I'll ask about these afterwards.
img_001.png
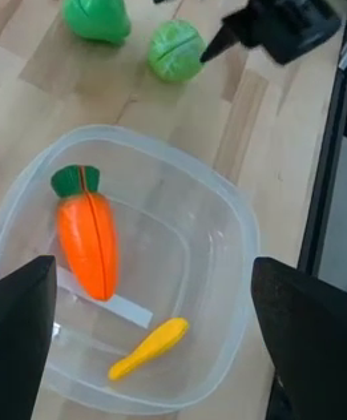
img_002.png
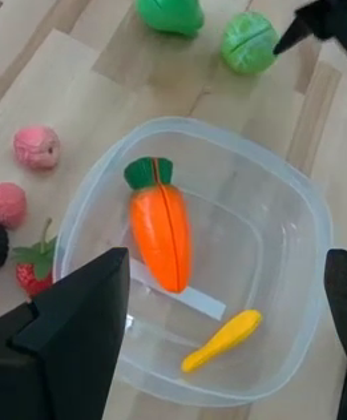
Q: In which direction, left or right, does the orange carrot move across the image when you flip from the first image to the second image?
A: Right
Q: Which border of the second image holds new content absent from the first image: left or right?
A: Left
